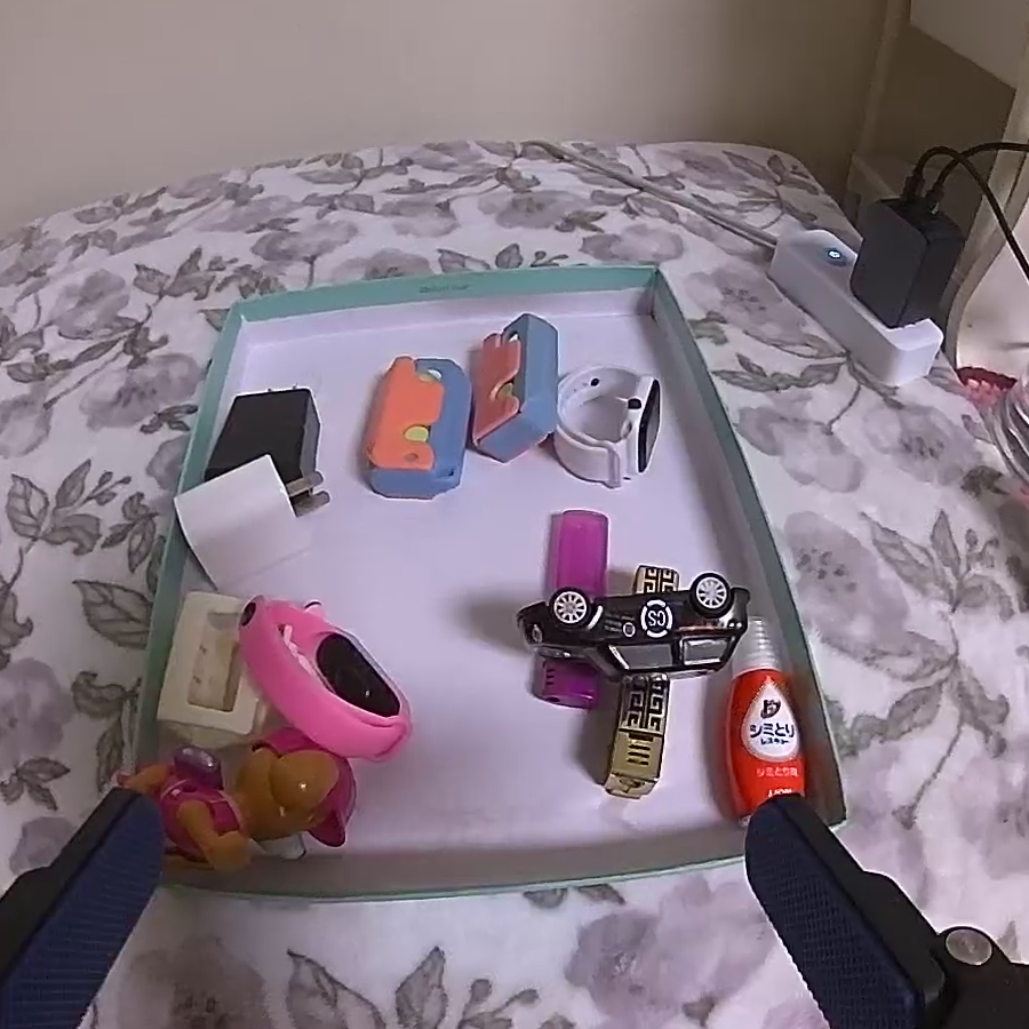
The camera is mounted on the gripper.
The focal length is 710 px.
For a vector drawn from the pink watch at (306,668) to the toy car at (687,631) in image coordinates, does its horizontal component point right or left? Right.
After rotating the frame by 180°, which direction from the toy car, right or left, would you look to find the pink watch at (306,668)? Right.
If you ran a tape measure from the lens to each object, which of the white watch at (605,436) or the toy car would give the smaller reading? The toy car.
